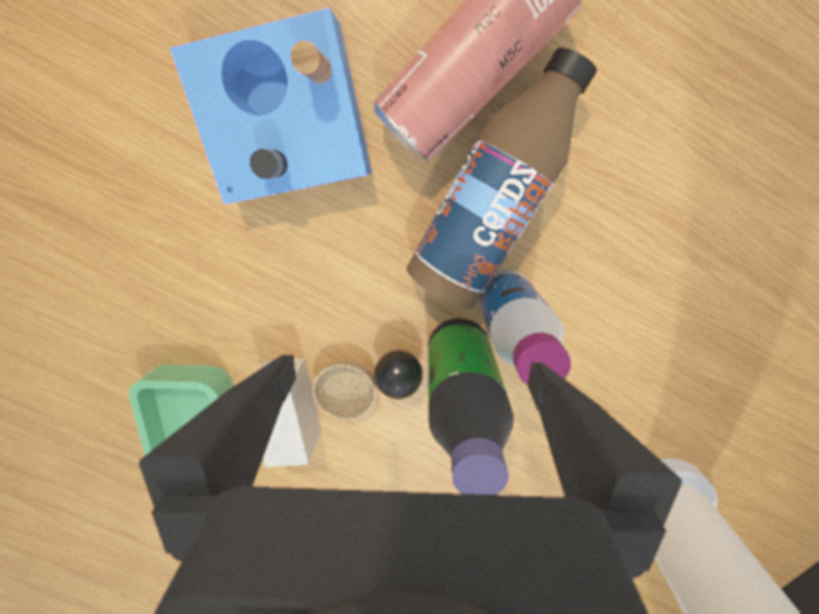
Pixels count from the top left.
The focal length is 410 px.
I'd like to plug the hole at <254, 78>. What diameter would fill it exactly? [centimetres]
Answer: 4.4 centimeters
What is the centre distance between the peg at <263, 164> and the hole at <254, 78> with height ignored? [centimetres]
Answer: 5.2 centimeters
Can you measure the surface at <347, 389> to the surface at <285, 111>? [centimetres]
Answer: 23.5 centimeters
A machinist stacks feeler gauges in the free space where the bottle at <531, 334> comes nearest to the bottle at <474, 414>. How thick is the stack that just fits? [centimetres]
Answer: 1.1 centimeters
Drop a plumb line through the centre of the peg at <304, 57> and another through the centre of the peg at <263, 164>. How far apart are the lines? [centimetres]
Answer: 6.7 centimeters
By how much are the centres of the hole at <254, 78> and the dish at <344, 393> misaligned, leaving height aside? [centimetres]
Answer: 24.9 centimeters
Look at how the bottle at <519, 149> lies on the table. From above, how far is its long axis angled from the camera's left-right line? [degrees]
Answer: 61°
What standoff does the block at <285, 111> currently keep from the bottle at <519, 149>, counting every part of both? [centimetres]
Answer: 5.6 centimeters
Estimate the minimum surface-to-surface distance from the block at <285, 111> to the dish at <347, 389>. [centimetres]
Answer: 14.9 centimeters
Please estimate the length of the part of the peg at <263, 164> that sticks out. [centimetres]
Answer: 2.1 centimeters
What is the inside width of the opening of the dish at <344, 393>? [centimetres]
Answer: 5.3 centimeters
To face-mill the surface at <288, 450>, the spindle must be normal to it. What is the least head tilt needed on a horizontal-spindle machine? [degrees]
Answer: 90°
